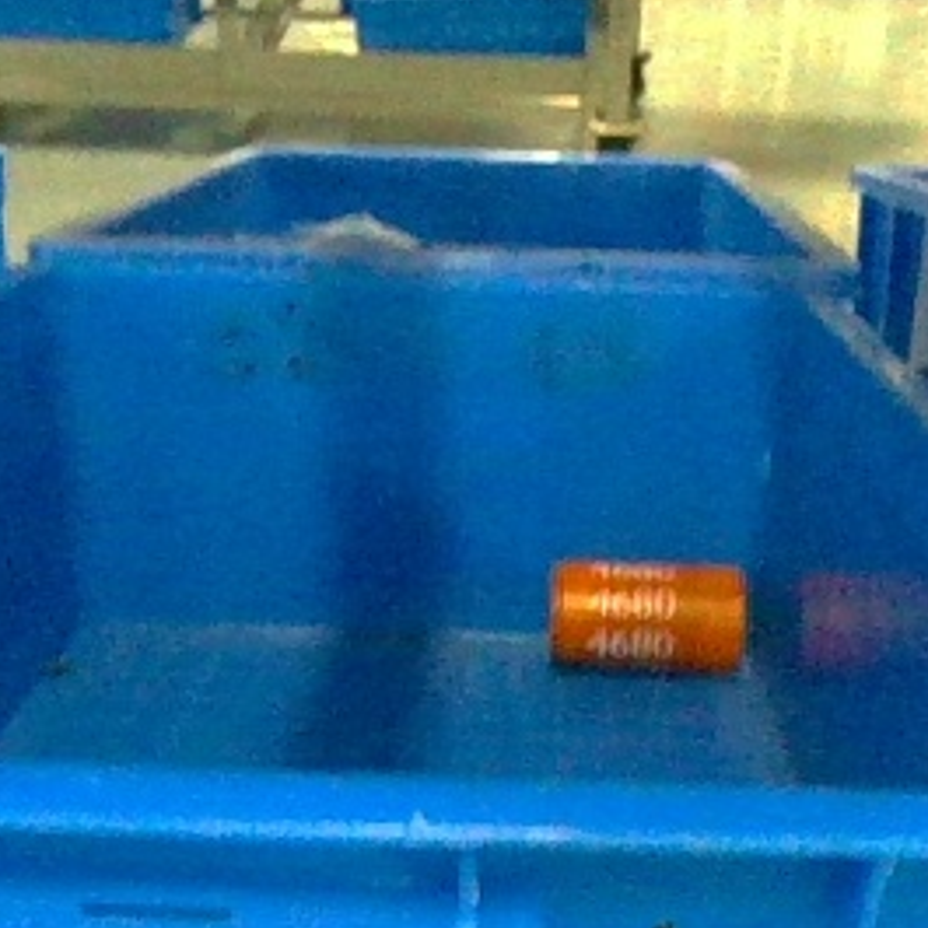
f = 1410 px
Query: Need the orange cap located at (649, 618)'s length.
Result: ~79 millimeters.
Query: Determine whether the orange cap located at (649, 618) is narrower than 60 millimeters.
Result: Yep.
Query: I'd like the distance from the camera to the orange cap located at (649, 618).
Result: ~563 millimeters.
